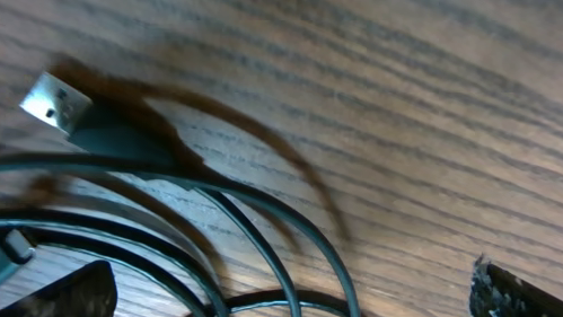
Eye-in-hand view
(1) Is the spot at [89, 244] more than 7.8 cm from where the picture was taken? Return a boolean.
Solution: True
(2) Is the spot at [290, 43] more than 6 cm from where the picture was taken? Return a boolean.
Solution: True
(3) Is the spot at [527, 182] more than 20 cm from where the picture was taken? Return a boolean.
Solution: False
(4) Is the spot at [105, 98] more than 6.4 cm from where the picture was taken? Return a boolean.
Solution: True
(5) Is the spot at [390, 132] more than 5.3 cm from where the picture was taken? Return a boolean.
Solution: True
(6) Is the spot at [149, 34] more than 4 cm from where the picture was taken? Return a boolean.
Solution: True
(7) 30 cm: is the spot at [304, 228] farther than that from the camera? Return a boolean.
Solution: False
